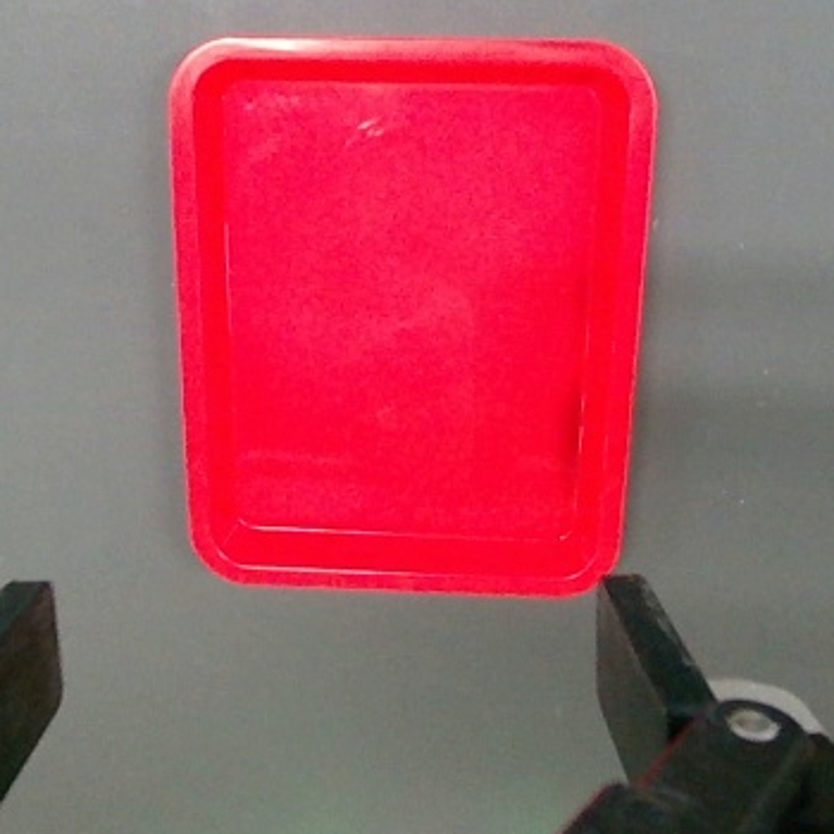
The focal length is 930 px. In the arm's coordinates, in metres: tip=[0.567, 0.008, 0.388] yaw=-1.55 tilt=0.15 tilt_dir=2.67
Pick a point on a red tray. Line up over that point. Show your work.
Red tray: pixel (411, 218)
Going straight down, the gripper lands at: (416, 251)
Offset right in the image ≈ -0.004 m
Offset up in the image ≈ 0.020 m
Image right, in the arm's axes = (cos(yaw), sin(yaw)) = (cos(-1.55), sin(-1.55)) = (0.021, -1.000)
Image up, in the arm's axes = (-sin(yaw), cos(yaw)) = (1.000, 0.021)
Move = offset right × image right + offset up × image up = -0.004 × (0.021, -1.000) + 0.020 × (1.000, 0.021) = (0.020, 0.004) m
New position = tip + move = (0.567, 0.008) + (0.020, 0.004) = (0.587, 0.012) m
Length of the move = √(0.020² + 0.004²) = 0.02040 m
Lined up before moving (within 0.02 m)? 0.02040 ≥ 0.02, so no
